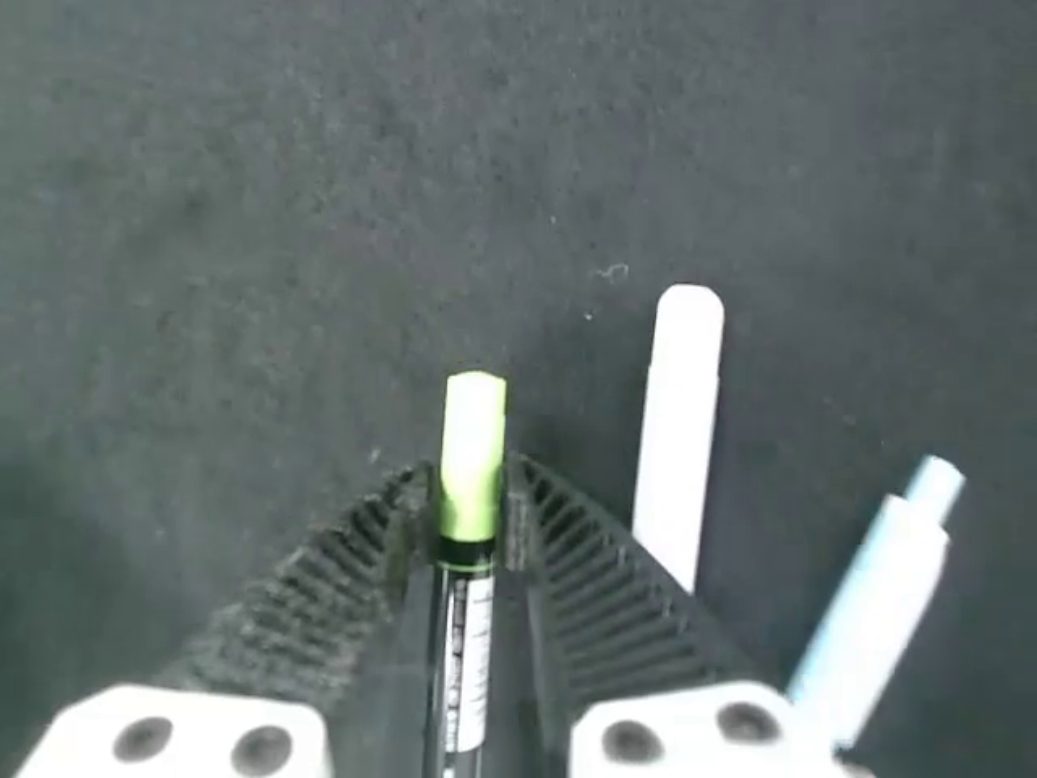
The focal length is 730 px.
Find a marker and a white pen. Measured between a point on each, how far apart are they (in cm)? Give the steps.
Marker: pixel (473, 440), depth ≈ 12.4 cm
White pen: pixel (678, 422), depth ≈ 13.9 cm
Gap across the image ≈ 3.8 cm
Depth gap = 13.9 − 12.4 = 1.5 cm
Total distance = √(gap across the image² + depth gap²) = √(3.8² + 1.5²) = 4.1 cm
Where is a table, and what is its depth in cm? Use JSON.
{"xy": [243, 195], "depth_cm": 13.6}
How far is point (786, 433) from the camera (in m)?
0.143
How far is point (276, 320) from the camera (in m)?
0.139
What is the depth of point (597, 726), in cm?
7.5
